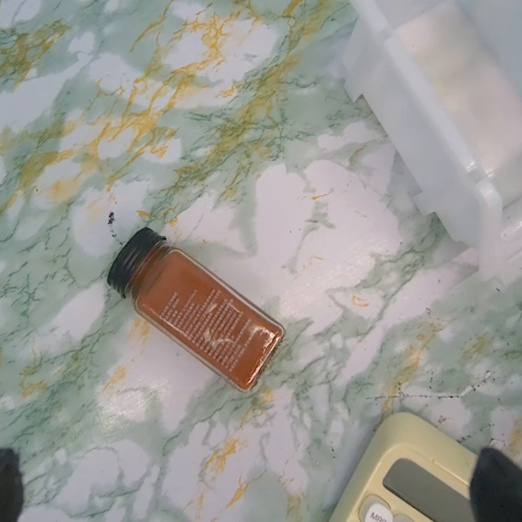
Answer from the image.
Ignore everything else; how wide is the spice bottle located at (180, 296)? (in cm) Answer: 4.1 cm
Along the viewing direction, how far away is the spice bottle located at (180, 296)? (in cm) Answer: 26.7 cm
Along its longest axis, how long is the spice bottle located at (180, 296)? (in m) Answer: 0.104 m
